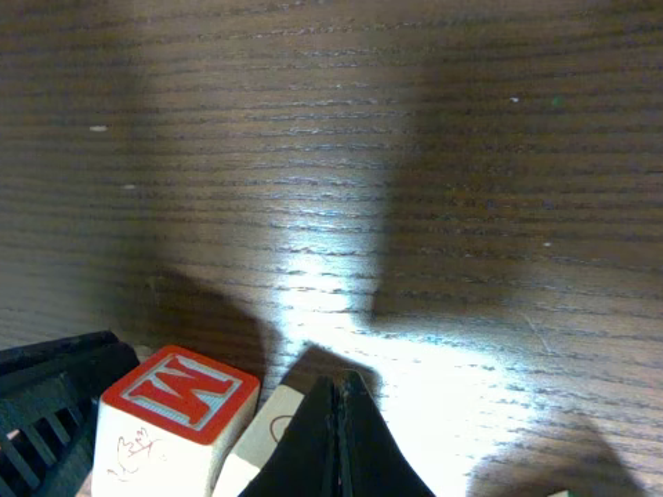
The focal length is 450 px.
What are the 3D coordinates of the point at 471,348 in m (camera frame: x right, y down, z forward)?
(0.033, 0.024, 0.106)

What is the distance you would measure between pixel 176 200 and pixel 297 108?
41 mm

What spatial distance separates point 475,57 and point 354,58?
25 millimetres

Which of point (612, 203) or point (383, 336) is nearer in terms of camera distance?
point (612, 203)

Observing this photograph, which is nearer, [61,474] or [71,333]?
[61,474]

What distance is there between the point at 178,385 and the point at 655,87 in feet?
0.403

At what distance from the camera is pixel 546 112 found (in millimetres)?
90

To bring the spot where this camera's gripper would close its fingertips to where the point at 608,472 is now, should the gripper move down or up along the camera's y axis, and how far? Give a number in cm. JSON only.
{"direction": "down", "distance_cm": 1.8}

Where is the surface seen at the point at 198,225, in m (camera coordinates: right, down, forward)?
(-0.035, -0.006, 0.118)

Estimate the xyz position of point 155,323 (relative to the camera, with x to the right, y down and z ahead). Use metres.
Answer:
(-0.051, 0.022, 0.129)

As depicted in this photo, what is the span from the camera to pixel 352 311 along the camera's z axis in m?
0.112

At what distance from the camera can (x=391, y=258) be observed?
0.106 meters

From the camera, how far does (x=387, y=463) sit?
6.0 cm

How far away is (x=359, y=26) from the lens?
9.6cm

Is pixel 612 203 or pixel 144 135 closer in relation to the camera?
pixel 612 203

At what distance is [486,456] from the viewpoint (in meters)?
0.111

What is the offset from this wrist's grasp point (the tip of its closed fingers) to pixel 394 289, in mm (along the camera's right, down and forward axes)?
(16, -25, 12)

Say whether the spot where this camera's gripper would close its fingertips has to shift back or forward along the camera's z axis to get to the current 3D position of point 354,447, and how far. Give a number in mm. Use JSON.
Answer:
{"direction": "back", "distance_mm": 32}

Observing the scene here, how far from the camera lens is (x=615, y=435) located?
101 mm

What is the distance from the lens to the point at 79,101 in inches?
4.68

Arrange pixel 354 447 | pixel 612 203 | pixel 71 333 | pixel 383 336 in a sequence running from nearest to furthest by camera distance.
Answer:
pixel 354 447 < pixel 612 203 < pixel 383 336 < pixel 71 333

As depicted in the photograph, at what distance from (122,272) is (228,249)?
36mm

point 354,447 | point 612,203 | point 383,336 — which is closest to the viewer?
point 354,447

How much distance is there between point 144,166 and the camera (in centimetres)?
11.8

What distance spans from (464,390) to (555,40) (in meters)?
0.079

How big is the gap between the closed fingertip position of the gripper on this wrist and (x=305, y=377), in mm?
25

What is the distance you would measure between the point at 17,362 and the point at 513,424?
4.72 inches
